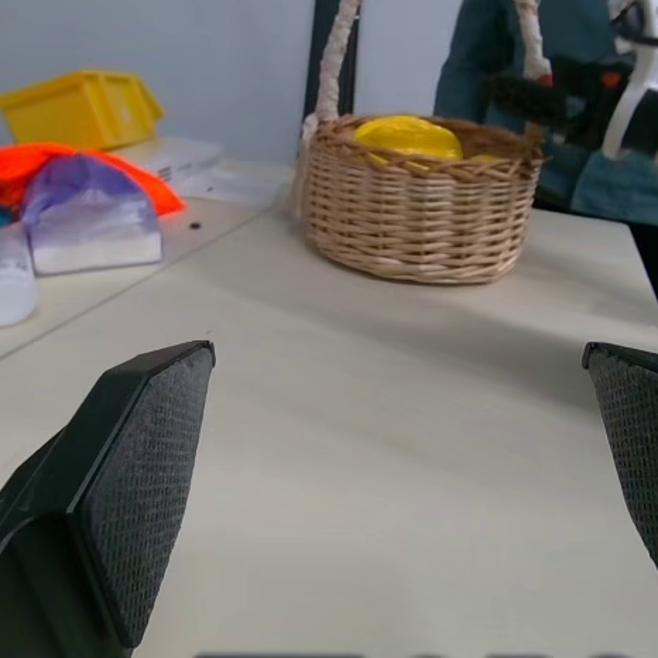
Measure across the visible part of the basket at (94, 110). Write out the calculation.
Physical span ≈ 20.5 cm
Edge pixels: (0, 110), (163, 110)
Span in the image = 163 - 0 = 163 px
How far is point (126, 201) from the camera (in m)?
0.43
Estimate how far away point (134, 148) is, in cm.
68.0
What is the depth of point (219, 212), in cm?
58.3
